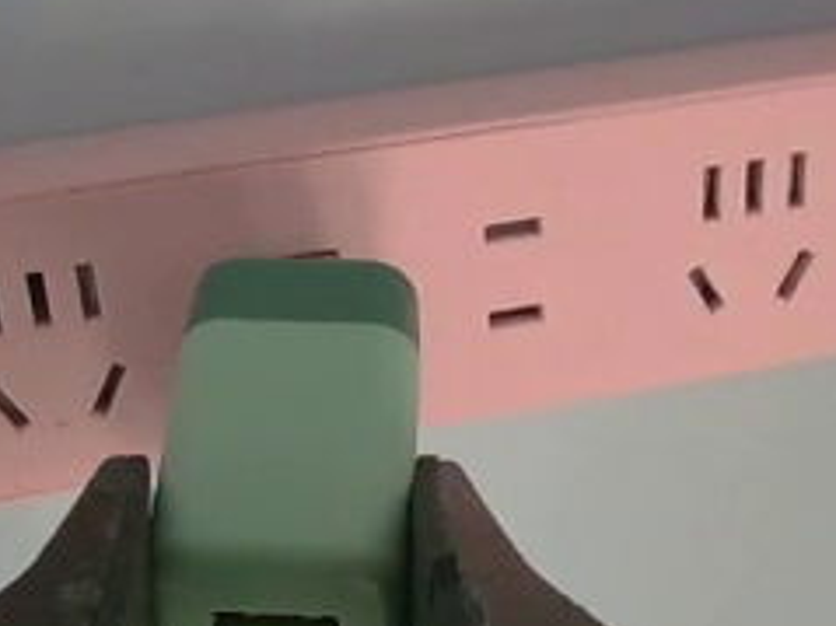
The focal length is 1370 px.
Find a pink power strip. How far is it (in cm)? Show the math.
Position in the image: (610, 229)
Edges: (492, 82), (547, 403)
Size in the image = sqrt((547 - 492)^2 + (403 - 82)^2) = 326 px
True size: about 4.5 cm
Depth = focal length * true size / size in the image = 1370 * 4.5 / 326 = 18.9 cm
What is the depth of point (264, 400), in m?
0.13
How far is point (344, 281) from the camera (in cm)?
14.4
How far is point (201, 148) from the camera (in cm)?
17.9
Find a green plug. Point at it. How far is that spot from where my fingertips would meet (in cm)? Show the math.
Where the fingertips would meet: pixel (289, 488), depth: about 14.9 cm
Green plug: pixel (281, 505), depth: about 12.7 cm
Ahead = object depth - fingertip depth = 12.7 - 14.9 = -2.2 cm
Right of the fingertips: about 0.0 cm
Down from the fingertips: about -0.1 cm
Straight-line distance = sqrt(ahead^2 + right^2 + down^2) = sqrt((-2.2)^2 + 0.0^2 + (-0.1)^2) = 2.2 cm
